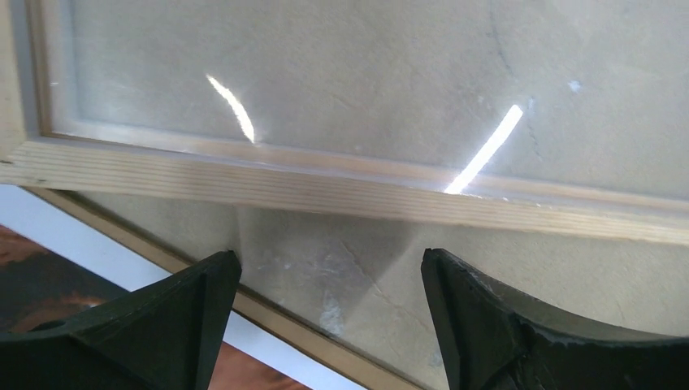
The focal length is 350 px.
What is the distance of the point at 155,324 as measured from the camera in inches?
3.35

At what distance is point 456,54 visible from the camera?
13.9 centimetres

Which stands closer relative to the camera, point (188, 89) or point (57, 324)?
point (57, 324)

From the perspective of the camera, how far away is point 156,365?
0.280 feet

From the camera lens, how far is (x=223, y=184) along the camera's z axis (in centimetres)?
12.6

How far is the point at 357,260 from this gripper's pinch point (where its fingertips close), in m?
0.019

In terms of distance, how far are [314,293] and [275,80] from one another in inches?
3.79

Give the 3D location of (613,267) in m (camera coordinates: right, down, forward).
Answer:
(0.150, 0.039, 0.196)

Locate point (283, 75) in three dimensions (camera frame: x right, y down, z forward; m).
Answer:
(-0.025, -0.046, 0.130)

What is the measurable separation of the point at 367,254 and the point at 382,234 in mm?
12

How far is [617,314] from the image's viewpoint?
21.0 centimetres

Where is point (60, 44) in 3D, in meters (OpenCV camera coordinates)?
(-0.095, -0.051, 0.114)

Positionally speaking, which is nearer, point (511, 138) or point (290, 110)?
point (290, 110)

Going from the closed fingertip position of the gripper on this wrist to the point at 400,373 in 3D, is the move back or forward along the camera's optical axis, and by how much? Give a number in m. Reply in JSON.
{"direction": "forward", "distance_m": 0.045}

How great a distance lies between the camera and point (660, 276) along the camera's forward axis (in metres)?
0.206

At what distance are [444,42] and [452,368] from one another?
0.396 ft

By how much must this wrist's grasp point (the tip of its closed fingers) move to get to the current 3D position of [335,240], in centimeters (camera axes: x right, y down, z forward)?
(0.2, -0.6, 0.9)

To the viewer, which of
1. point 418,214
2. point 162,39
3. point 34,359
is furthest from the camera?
point 418,214

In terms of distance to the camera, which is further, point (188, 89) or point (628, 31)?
point (628, 31)

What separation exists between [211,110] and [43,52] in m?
0.054

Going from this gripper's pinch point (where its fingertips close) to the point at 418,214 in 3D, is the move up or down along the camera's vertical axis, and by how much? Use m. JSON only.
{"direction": "up", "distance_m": 0.018}

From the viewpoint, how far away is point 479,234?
172 mm

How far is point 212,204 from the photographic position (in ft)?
0.465

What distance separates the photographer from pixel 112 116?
124 mm

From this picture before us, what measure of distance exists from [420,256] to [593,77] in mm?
111

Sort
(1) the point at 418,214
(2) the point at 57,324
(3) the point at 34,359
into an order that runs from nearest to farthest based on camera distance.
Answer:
1. (3) the point at 34,359
2. (2) the point at 57,324
3. (1) the point at 418,214

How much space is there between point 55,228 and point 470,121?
0.170 m
